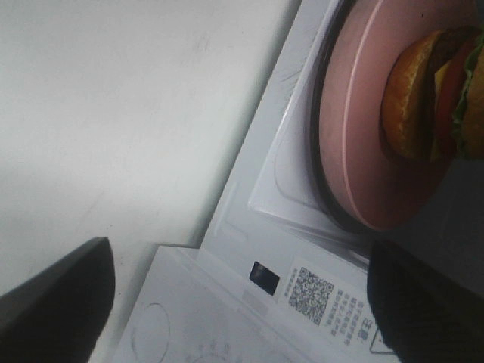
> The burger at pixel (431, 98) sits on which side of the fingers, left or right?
right
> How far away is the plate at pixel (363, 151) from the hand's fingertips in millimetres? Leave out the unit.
221
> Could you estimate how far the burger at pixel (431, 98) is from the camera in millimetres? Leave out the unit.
290
